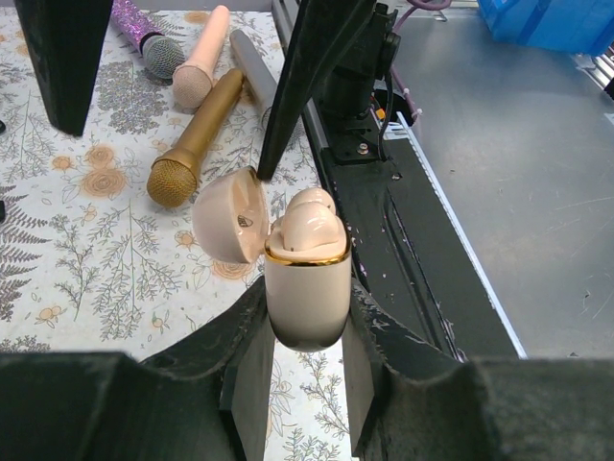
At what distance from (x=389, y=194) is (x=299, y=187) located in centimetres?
10.3

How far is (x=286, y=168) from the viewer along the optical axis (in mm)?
485

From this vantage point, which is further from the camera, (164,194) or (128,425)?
(164,194)

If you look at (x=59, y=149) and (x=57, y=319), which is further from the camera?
(x=59, y=149)

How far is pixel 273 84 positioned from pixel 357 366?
482mm

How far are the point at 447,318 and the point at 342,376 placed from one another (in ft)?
0.39

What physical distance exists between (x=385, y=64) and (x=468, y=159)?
16.8cm

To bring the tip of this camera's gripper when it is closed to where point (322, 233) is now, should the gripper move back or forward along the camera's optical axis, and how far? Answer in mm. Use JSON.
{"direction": "back", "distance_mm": 47}

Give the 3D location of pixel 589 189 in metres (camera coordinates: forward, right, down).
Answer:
(0.520, 0.364, -0.052)

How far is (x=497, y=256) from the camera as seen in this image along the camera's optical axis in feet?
1.44

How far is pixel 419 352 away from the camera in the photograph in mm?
80

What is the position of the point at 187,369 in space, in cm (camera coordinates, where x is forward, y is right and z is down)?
(6.9, -2.0, 2.3)

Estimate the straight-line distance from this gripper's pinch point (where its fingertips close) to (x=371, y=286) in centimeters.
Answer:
26.1

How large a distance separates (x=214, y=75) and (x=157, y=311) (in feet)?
1.16

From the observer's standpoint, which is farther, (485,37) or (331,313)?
(485,37)

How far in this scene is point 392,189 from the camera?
47.8cm

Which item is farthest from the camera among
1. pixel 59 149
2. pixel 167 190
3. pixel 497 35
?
pixel 497 35

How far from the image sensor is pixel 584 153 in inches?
22.23

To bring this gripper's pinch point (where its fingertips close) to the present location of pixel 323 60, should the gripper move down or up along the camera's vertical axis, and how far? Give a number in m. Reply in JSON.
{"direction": "up", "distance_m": 0.065}

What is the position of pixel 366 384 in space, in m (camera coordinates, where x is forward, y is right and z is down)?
(0.082, 0.012, 0.031)

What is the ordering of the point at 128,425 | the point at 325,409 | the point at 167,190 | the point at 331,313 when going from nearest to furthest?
the point at 128,425 < the point at 331,313 < the point at 325,409 < the point at 167,190

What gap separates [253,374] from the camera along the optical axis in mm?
95

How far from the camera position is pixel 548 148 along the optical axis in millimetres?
563

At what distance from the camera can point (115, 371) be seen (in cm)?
3.7

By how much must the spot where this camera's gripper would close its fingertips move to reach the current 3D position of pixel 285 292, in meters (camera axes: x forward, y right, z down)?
(-0.050, -0.005, -0.005)

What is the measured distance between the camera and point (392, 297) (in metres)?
0.40

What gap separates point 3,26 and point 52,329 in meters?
0.50
